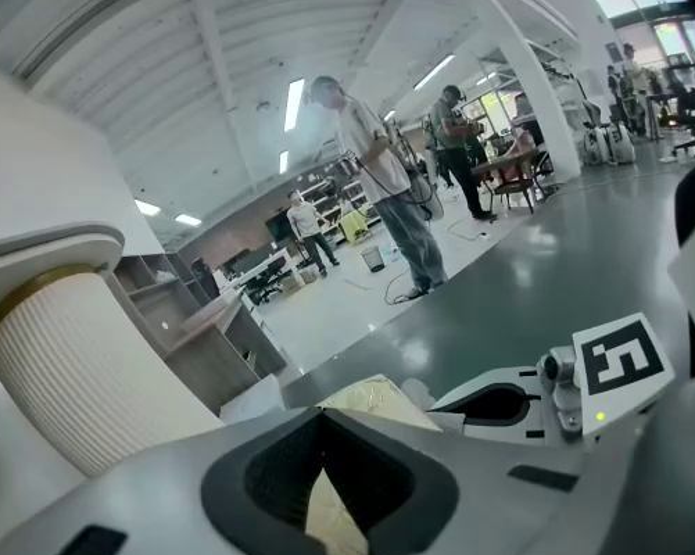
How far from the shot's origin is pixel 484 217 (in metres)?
2.66

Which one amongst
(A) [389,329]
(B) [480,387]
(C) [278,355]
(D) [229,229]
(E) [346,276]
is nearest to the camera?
(B) [480,387]

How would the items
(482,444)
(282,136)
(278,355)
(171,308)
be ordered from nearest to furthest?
(482,444)
(171,308)
(278,355)
(282,136)

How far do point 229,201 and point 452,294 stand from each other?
542.4 cm

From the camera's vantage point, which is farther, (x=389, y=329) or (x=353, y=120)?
(x=353, y=120)

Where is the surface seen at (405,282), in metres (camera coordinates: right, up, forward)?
(0.590, -0.043, 2.105)

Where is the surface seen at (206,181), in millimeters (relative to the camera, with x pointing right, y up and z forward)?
(-2880, 2120, 3664)

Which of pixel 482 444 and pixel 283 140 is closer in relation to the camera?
pixel 482 444

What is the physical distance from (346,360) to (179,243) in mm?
5654

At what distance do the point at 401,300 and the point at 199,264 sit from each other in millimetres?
2186

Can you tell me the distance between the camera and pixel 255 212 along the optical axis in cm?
494.6

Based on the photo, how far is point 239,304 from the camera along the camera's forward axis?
130.7 cm

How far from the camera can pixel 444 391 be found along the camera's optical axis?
529 mm

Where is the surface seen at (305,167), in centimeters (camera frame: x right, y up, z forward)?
(-104.5, 296.7, 525.6)

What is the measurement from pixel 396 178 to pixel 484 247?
131.2 centimetres

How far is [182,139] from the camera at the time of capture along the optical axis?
84.69 inches

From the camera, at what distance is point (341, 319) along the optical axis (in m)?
2.02

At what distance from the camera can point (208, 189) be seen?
4083 millimetres

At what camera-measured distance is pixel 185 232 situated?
4390mm

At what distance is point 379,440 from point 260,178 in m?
5.95

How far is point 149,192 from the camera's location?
2553 millimetres

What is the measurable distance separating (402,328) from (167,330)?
1.32 metres
